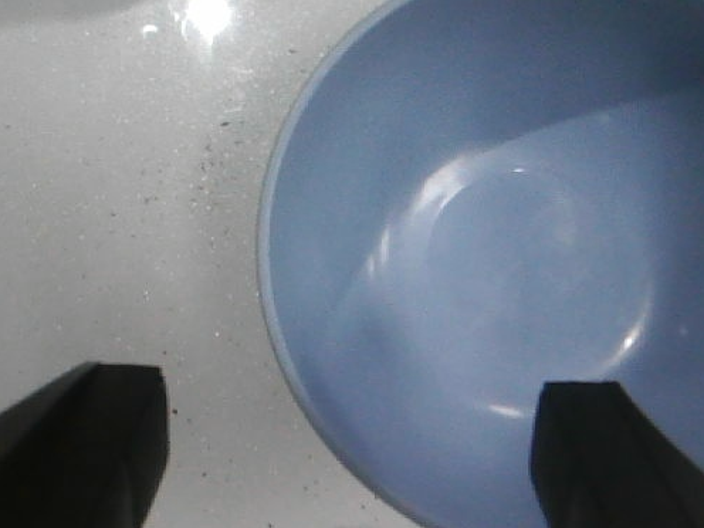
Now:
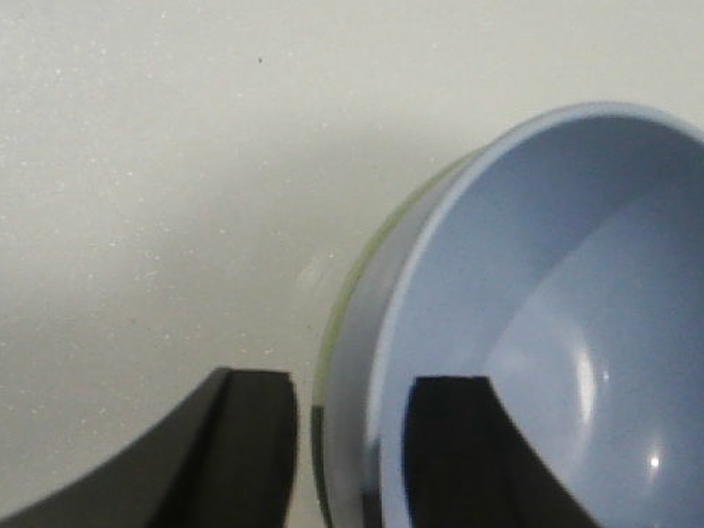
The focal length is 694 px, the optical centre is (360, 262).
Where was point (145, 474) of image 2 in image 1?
on the gripper
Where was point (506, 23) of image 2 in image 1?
out of view
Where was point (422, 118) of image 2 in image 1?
out of view
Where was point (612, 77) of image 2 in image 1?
out of view
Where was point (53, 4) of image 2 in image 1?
out of view
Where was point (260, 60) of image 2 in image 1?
out of view
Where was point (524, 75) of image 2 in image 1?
out of view
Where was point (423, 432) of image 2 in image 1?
on the gripper
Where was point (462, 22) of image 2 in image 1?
out of view
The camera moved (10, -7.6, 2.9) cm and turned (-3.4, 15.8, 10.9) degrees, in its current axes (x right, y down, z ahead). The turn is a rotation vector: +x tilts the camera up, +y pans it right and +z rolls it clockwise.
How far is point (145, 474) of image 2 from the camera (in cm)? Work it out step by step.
Same point in image 1: it moves with the camera, so can't triangulate
Estimated depth ≈ 8.0 cm
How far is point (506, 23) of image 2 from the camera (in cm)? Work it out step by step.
Same point in image 1: out of view, so can't triangulate
Estimated depth ≈ 22.2 cm
